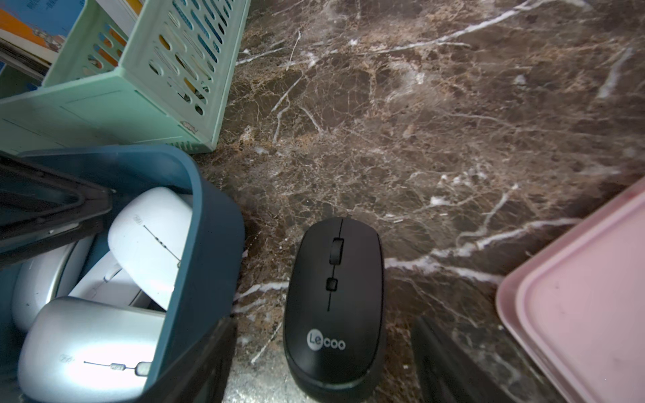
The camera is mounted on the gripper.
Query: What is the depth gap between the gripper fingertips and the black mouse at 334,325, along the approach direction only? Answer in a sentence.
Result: The black mouse at 334,325 lies ahead of the gripper tips, along the gripper axis, by 17 mm.
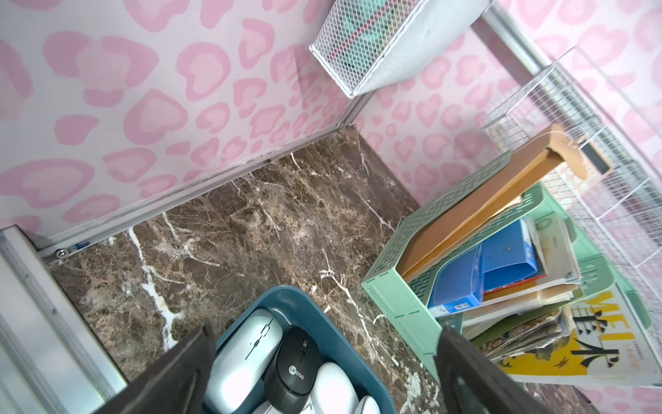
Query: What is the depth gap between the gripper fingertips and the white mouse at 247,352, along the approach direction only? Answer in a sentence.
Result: The white mouse at 247,352 lies ahead of the gripper tips, along the gripper axis, by 113 mm.
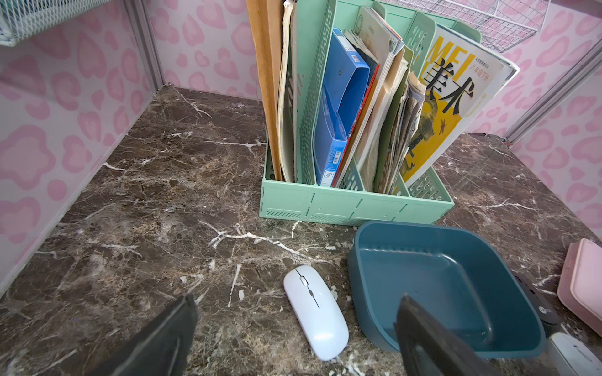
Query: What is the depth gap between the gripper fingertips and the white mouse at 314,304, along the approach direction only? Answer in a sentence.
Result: The white mouse at 314,304 lies ahead of the gripper tips, along the gripper axis, by 121 mm.
